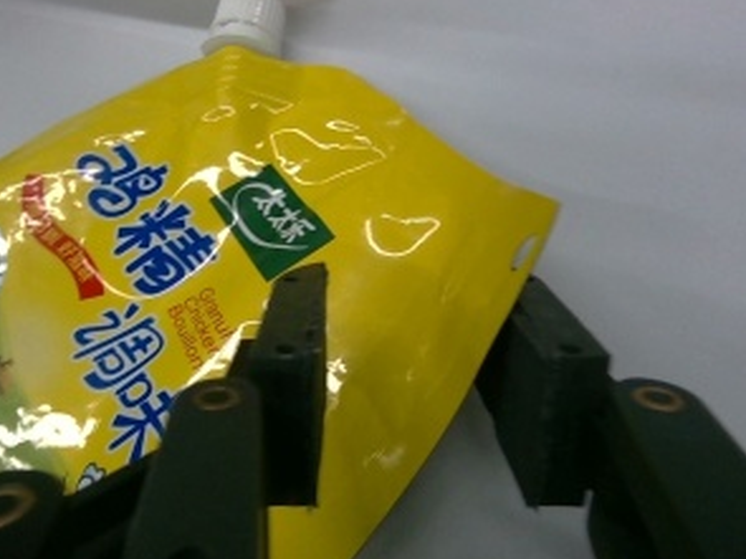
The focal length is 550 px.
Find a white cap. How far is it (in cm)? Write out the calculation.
Position in the image: (251, 13)
Endpoints: (216, 17), (284, 17)
Size in the image = 284 - 216 = 68 px
Real size ~ 1.9 cm
Distance from the camera = focal length * real size / size in the image = 550 * 1.9 / 68 = 15.4 cm
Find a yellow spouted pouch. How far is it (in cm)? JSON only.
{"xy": [49, 292], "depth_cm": 13.2}
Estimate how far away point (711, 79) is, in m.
0.139
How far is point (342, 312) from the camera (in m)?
0.101
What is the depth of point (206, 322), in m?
0.127
